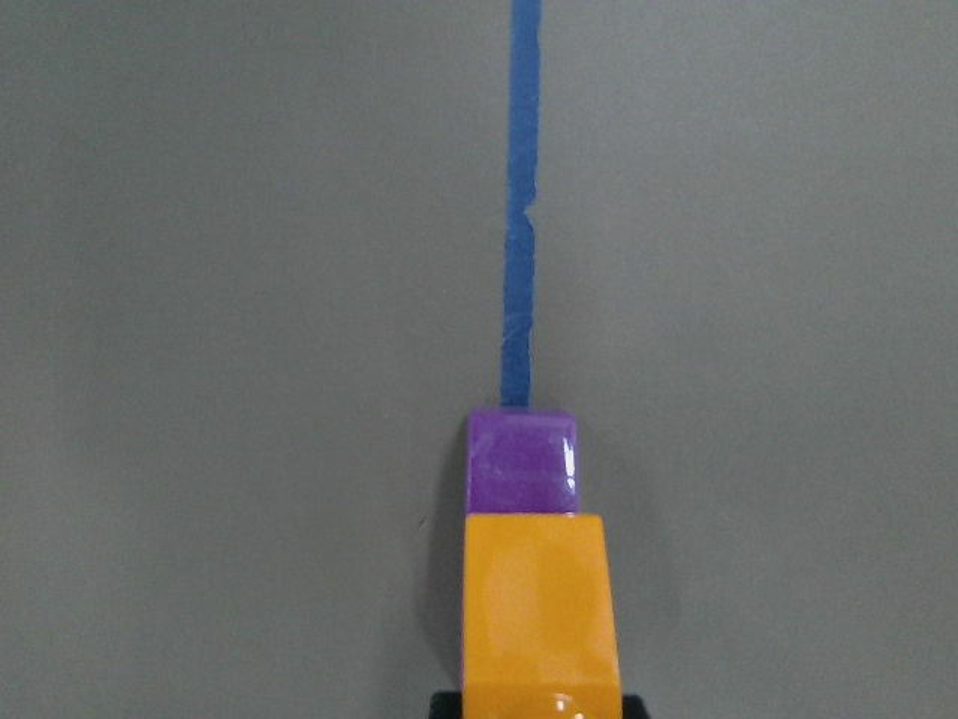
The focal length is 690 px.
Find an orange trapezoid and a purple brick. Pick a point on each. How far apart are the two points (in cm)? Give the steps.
Orange trapezoid: pixel (539, 616), depth ≈ 15.1 cm
Purple brick: pixel (520, 462), depth ≈ 19.7 cm
Offset across the image ≈ 2.7 cm
Depth offset = 19.7 - 15.1 = 4.6 cm
Total distance = sqrt(offset across the image^2 + depth offset^2) = sqrt(2.7^2 + 4.6^2) = 5.3 cm
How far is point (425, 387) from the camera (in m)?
0.223
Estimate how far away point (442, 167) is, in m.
0.224
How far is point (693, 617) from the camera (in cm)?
22.3
